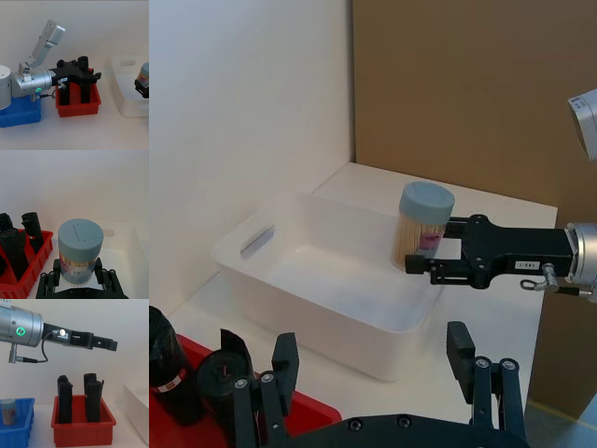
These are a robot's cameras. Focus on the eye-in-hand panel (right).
Please determine how far apart the jar near (422,224) and pixel (152,407) are.
(a) 24 inches
(b) 15 inches
b
Say the depth of the jar near (422,224).
(a) 30 inches
(b) 9 inches
(c) 13 inches
(d) 20 inches
c
I'd like the distance from the camera to pixel (211,87).
(a) 41 inches
(b) 14 inches
(c) 29 inches
(d) 20 inches
d
Please tell me the depth of pixel (152,407) as seen from the camera.
(a) 9 inches
(b) 16 inches
b
Please tell me the depth of pixel (352,289) as seen from the camera.
(a) 66 inches
(b) 23 inches
(c) 39 inches
(d) 14 inches
b
